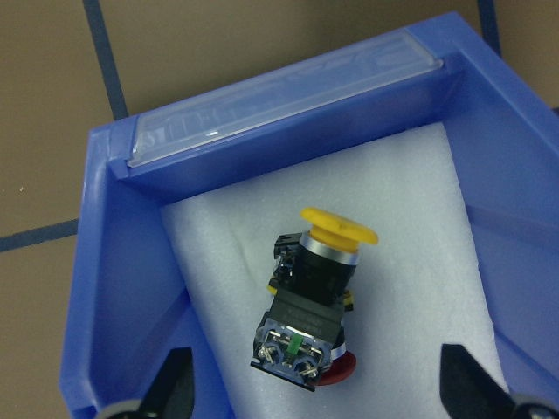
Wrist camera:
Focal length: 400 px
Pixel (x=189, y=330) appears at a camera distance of 23.2 centimetres.
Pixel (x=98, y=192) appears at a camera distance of 18.6 centimetres.
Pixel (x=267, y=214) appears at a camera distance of 23.8 centimetres.
